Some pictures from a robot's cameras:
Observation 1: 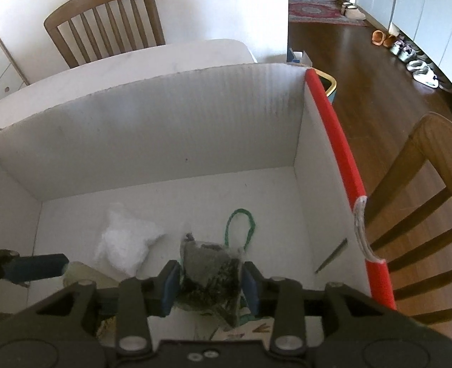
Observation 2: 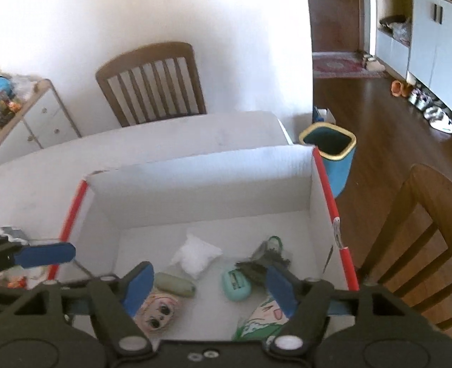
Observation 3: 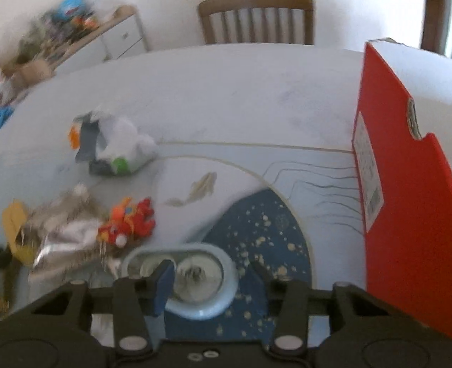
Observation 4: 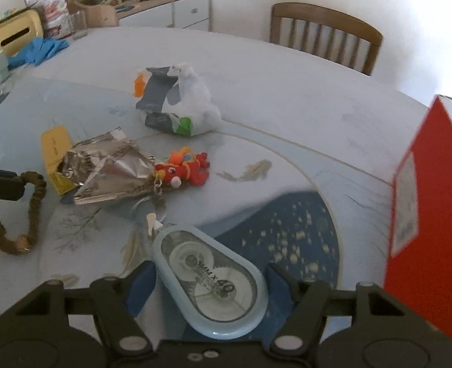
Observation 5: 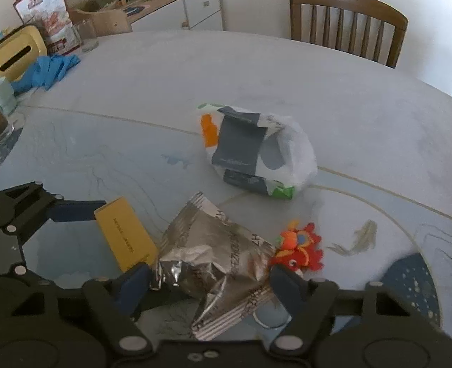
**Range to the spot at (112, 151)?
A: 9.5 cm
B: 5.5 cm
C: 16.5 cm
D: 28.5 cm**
D

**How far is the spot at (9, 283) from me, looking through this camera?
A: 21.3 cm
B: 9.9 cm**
B

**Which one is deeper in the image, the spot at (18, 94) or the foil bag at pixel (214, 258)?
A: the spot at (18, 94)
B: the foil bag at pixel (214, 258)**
A

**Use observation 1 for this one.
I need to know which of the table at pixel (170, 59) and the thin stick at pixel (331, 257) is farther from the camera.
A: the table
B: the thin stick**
A

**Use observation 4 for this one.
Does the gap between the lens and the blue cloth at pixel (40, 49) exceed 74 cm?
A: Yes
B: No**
B

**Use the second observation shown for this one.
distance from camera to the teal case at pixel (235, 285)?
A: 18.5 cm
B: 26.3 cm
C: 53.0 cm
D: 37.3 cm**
B

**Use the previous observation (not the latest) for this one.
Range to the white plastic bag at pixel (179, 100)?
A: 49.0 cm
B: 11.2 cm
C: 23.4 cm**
C

